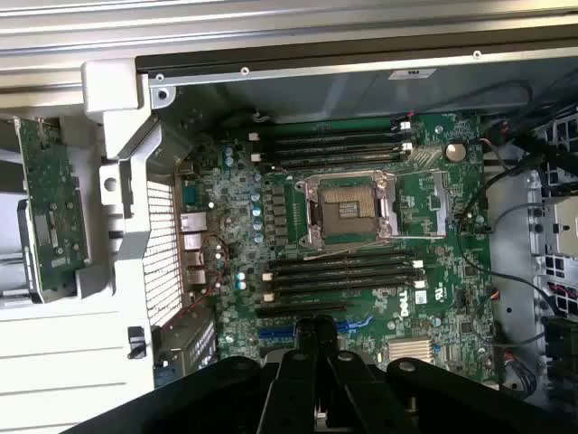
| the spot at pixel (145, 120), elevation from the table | 16 cm |
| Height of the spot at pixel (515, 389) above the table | 0 cm |
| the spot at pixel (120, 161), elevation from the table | 15 cm |
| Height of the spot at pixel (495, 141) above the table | 2 cm |
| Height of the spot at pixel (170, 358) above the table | 12 cm |
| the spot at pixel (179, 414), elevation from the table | 29 cm |
